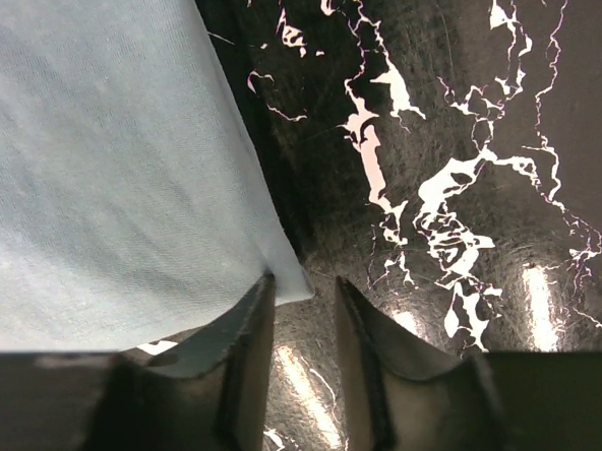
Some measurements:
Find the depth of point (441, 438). Somewhere near 41mm.
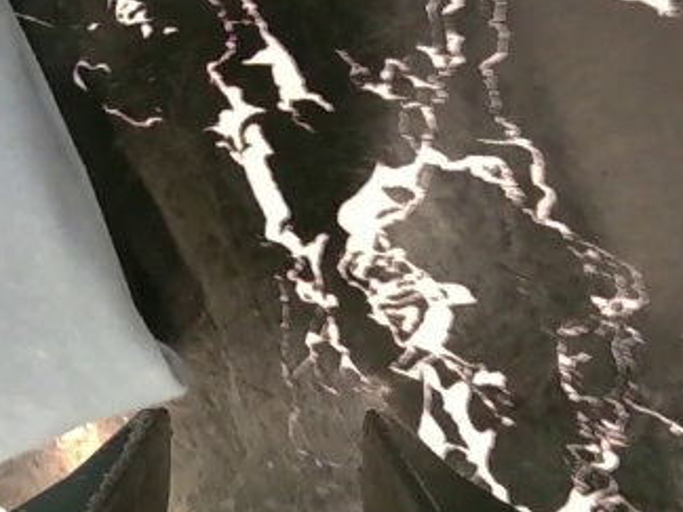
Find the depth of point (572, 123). Somewhere near 209mm.
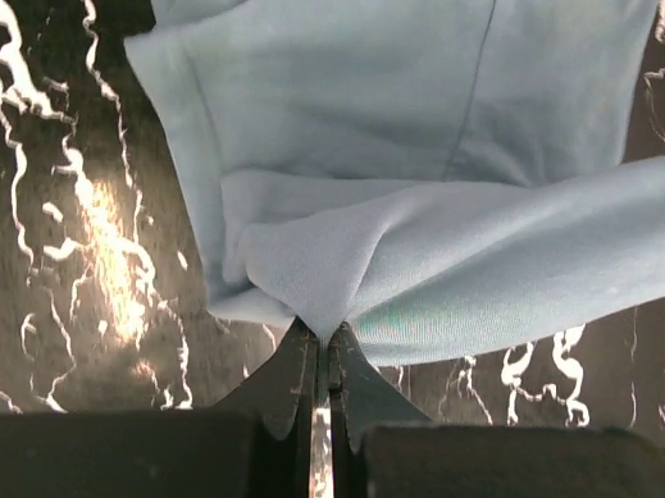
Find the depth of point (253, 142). Somewhere near 259mm.
